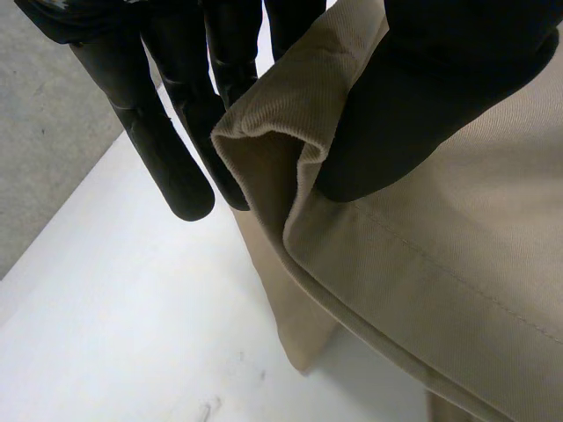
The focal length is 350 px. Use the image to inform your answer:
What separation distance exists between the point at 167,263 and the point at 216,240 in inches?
2.58

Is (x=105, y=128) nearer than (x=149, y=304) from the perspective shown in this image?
No

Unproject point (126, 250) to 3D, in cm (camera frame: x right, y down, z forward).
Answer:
(-18.8, 4.4, 41.5)

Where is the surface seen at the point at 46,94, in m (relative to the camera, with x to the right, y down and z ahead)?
(-0.406, -0.206, 0.588)

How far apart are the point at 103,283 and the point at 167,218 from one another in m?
0.108

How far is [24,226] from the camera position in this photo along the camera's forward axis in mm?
624

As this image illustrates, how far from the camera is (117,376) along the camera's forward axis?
0.304m

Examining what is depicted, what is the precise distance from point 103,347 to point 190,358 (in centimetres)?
12.6

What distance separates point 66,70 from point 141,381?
561 millimetres

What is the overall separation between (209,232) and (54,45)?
49.3 centimetres

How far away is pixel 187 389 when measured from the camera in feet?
0.839

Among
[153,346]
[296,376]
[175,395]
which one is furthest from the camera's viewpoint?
[153,346]

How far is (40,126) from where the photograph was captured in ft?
1.956

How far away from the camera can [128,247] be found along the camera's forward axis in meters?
0.413

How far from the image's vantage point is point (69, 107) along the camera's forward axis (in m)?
0.615

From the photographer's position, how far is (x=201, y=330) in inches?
11.01

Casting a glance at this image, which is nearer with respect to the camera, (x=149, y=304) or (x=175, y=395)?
(x=175, y=395)

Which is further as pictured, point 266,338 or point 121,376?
point 121,376

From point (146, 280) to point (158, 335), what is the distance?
74 millimetres

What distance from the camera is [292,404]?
0.207m

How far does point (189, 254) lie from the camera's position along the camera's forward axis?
34.2cm

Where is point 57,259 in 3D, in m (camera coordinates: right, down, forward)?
(-0.341, 0.070, 0.520)

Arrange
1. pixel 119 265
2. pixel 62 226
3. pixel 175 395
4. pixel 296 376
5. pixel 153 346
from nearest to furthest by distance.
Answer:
pixel 296 376 < pixel 175 395 < pixel 153 346 < pixel 119 265 < pixel 62 226
